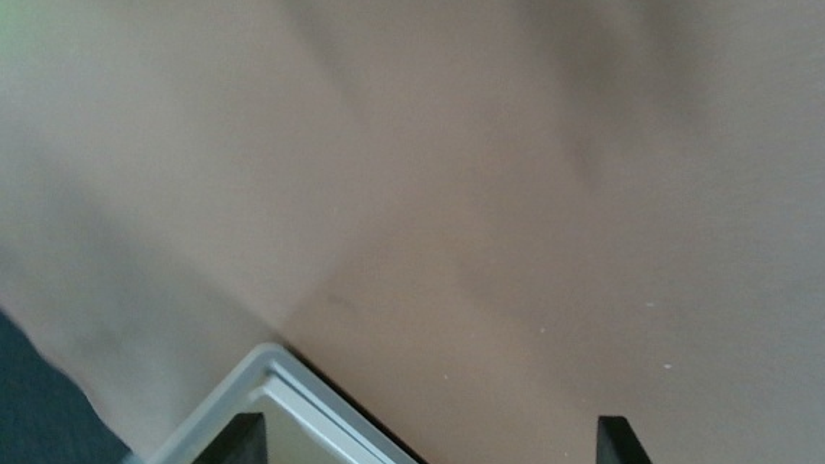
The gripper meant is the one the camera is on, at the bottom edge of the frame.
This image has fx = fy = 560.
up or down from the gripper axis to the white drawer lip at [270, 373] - down
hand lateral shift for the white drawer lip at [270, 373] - 12.0 cm left
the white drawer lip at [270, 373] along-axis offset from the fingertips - 20.2 cm
